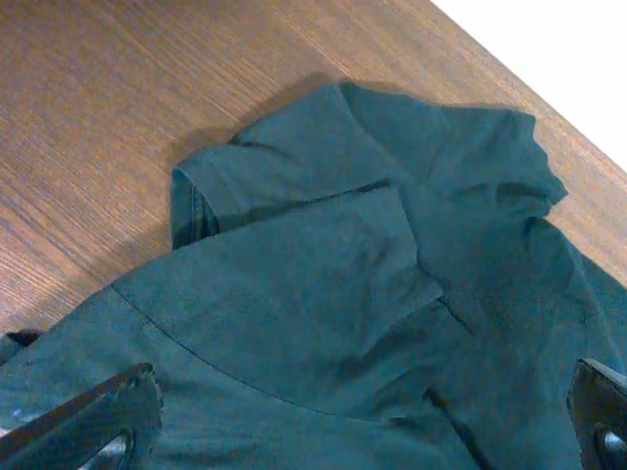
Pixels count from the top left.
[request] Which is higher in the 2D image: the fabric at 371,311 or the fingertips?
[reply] the fabric at 371,311
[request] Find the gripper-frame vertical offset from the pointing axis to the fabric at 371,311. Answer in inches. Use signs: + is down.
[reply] 5.4
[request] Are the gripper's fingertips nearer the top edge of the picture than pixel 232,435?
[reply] yes
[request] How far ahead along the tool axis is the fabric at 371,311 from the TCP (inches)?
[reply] 8.4
